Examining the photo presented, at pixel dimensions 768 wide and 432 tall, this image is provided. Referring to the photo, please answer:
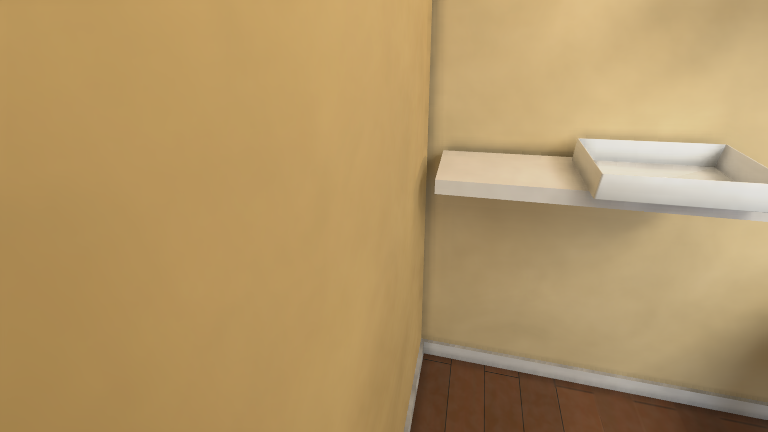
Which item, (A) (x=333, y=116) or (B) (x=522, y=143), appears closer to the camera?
(A) (x=333, y=116)

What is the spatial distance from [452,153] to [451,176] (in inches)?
6.09

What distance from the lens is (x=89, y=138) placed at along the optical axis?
0.367 feet

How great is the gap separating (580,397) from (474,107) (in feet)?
3.972

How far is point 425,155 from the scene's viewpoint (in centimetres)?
98.3

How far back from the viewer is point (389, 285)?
0.646 metres

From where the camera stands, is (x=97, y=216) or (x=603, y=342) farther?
(x=603, y=342)

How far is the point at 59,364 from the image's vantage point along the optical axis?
110 millimetres

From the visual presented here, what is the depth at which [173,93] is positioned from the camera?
14.1 cm

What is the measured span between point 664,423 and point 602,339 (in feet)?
1.239

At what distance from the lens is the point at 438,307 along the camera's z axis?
1352 millimetres

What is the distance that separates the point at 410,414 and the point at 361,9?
4.181ft

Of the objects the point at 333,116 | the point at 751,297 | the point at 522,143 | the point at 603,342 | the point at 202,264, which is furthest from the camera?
the point at 603,342

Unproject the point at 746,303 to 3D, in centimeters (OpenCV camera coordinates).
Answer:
(111.0, 26.8, 101.7)

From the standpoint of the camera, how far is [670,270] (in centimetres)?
102.2

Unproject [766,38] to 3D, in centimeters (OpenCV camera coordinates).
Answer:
(80.6, -37.4, 69.9)

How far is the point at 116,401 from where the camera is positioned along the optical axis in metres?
0.130

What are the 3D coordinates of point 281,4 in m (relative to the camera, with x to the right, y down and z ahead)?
(-0.065, -0.134, 0.210)

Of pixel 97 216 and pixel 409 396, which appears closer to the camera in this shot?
pixel 97 216

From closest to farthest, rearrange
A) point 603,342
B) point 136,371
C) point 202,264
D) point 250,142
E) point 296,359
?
point 136,371 < point 202,264 < point 250,142 < point 296,359 < point 603,342

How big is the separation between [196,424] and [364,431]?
0.468 metres

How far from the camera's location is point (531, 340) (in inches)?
51.98

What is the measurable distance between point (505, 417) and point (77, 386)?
1458mm
